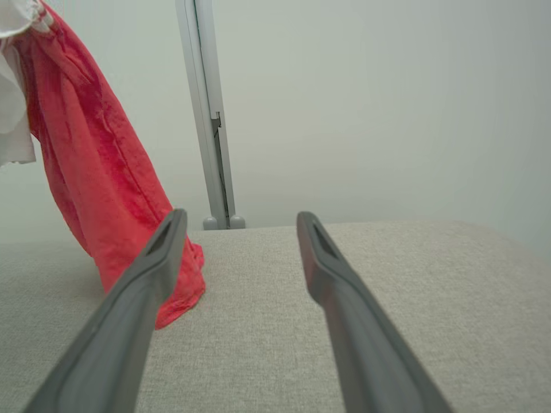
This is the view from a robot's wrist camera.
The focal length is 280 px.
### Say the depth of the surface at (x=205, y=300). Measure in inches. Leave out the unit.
11

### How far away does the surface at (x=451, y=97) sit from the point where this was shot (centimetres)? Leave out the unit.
60

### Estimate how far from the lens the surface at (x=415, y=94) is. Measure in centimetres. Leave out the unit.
59

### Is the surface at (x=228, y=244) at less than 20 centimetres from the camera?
No.

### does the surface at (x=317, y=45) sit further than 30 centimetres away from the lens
Yes.

